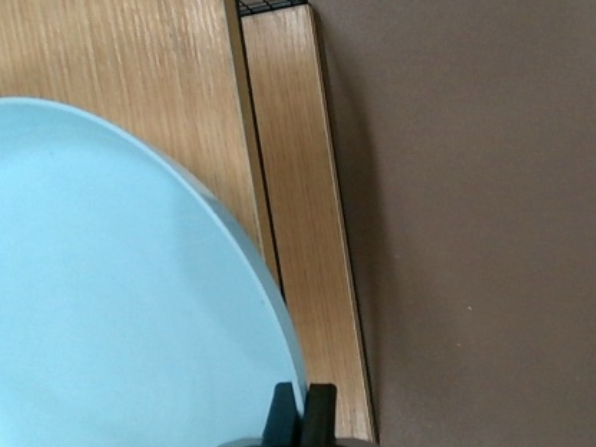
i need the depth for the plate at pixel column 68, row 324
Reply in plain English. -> Close to 198mm.
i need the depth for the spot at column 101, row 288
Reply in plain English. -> Close to 189mm.
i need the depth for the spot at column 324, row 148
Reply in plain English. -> Close to 330mm.
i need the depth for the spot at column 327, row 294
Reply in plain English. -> Close to 350mm.
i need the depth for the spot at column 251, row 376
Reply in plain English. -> Close to 173mm.
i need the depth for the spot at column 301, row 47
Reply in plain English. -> Close to 325mm.
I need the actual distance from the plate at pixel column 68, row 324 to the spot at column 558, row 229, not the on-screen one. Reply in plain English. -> Best guess: 269mm.
